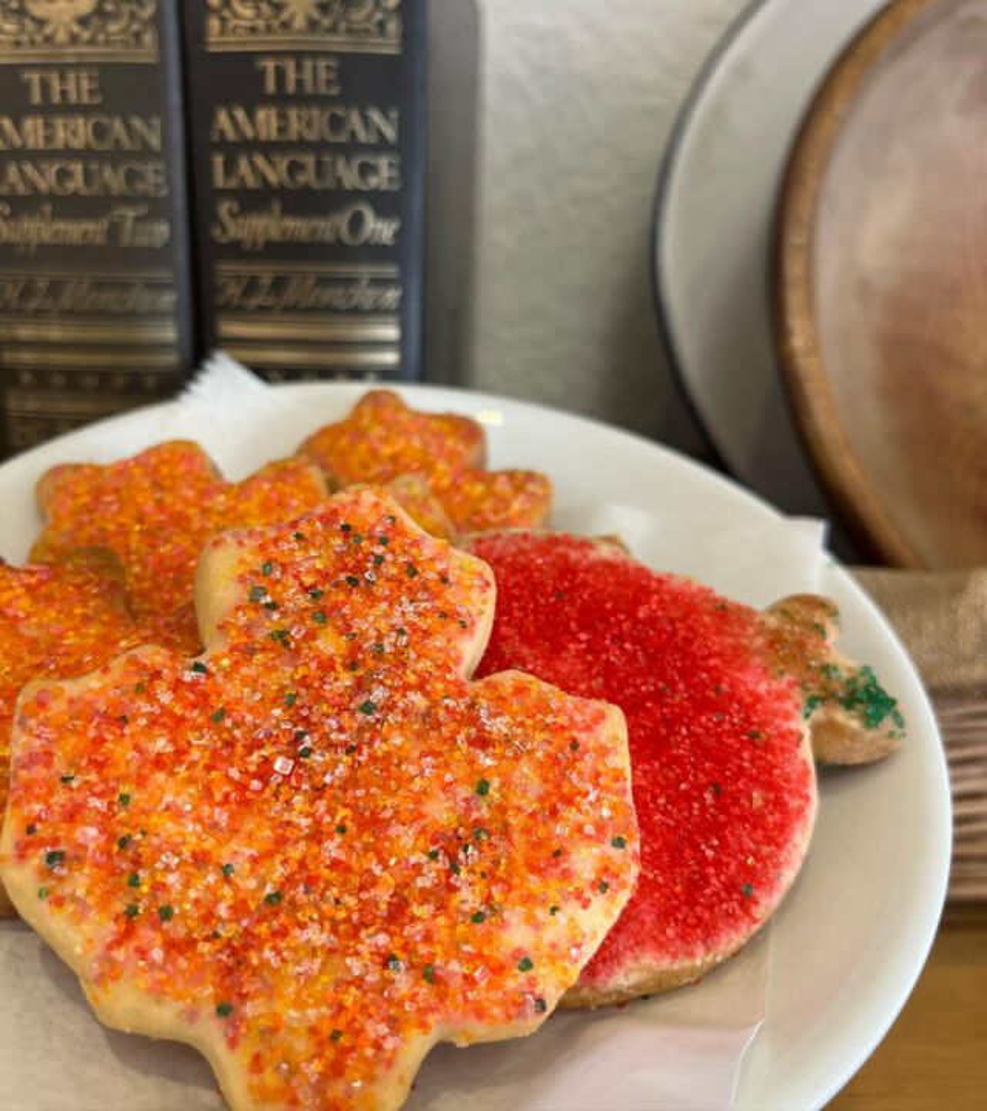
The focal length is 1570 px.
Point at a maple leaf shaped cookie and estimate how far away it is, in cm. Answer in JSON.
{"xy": [164, 517], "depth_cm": 31.5}
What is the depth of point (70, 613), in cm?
28.5
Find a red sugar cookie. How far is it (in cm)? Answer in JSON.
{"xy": [688, 736], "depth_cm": 28.0}
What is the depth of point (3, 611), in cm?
28.3
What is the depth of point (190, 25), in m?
0.330
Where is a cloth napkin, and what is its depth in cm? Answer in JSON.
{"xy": [950, 688], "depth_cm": 33.4}
